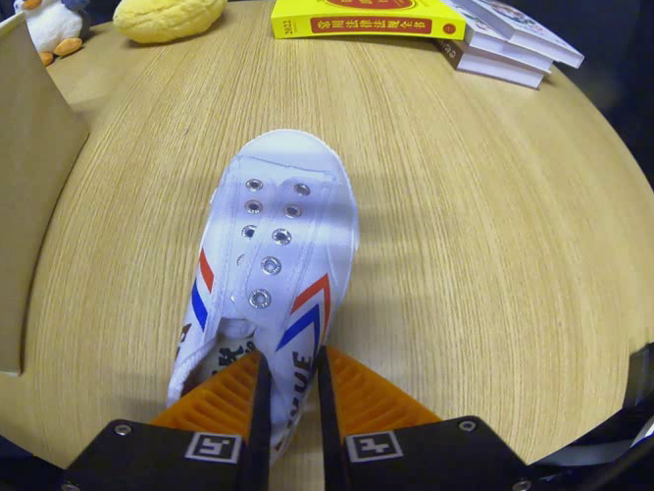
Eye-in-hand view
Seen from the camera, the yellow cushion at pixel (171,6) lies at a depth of 254 millimeters.
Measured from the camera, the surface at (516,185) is 250 millimeters away.
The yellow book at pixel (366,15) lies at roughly 292 millimeters from the camera.
